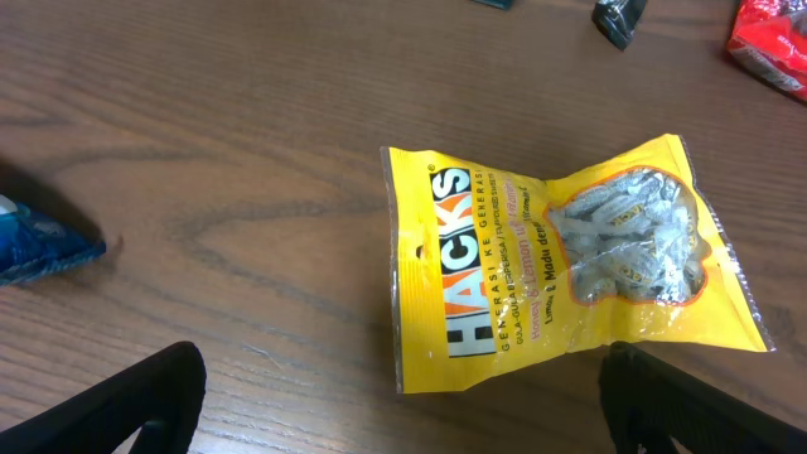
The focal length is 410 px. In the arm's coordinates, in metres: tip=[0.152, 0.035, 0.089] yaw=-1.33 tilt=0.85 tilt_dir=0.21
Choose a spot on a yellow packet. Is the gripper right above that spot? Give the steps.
Yellow packet: at (547, 269)
Spot straight below the gripper: (392, 390)
Error right in the picture ≈ 0.066 m
Error up in the picture ≈ 0.048 m
Picture right, in the arm's axes = (cos(yaw), sin(yaw)) = (cos(-1.33), sin(-1.33)) = (0.238, -0.971)
Picture up, in the arm's axes = (-sin(yaw), cos(yaw)) = (0.971, 0.238)
Move = error right × picture right + error up × picture up = 0.066 × (0.238, -0.971) + 0.048 × (0.971, 0.238) = (0.062, -0.053) m
New position = tip + move = (0.152, 0.035) + (0.062, -0.053) = (0.214, -0.018) m
Distance to move = √(0.062² + (-0.053)²) = 0.082 m
Lined up (within 0.02 m)? 0.082 ≥ 0.02, so no
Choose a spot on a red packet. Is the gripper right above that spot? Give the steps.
Red packet: at (766, 46)
Spot straight below the gripper: (392, 390)
Error right in the picture ≈ 0.221 m
Error up in the picture ≈ 0.193 m
Picture right, in the arm's axes = (cos(yaw), sin(yaw)) = (cos(-1.33), sin(-1.33)) = (0.238, -0.971)
Picture up, in the arm's axes = (-sin(yaw), cos(yaw)) = (0.971, 0.238)
Move = error right × picture right + error up × picture up = 0.221 × (0.238, -0.971) + 0.193 × (0.971, 0.238) = (0.240, -0.169) m
New position = tip + move = (0.152, 0.035) + (0.240, -0.169) = (0.392, -0.134) m
Distance to move = √(0.240² + (-0.169)²) = 0.294 m
Lined up (within 0.02 m)? 0.294 ≥ 0.02, so no
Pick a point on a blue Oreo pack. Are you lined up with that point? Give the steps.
Blue Oreo pack: at (43, 247)
Spot straight below the gripper: (392, 390)
Error right in the picture ≈ -0.157 m
Error up in the picture ≈ 0.056 m
Picture right, in the arm's axes = (cos(yaw), sin(yaw)) = (cos(-1.33), sin(-1.33)) = (0.238, -0.971)
Picture up, in the arm's axes = (-sin(yaw), cos(yaw)) = (0.971, 0.238)
Move = error right × picture right + error up × picture up = -0.157 × (0.238, -0.971) + 0.056 × (0.971, 0.238) = (0.017, 0.166) m
New position = tip + move = (0.152, 0.035) + (0.017, 0.166) = (0.169, 0.201) m
Distance to move = √(0.017² + 0.166²) = 0.167 m
Lined up (within 0.02 m)? 0.167 ≥ 0.02, so no
